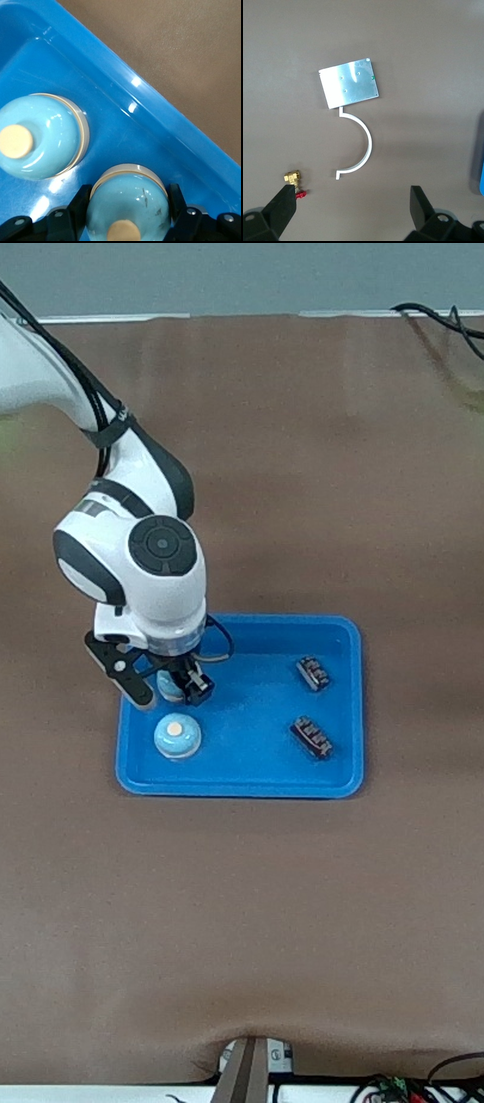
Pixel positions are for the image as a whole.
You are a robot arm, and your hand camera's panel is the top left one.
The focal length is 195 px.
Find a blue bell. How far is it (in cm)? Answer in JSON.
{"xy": [129, 206], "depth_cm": 11.9}
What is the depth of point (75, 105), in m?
0.152
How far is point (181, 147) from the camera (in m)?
0.134
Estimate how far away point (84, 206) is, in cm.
13.3
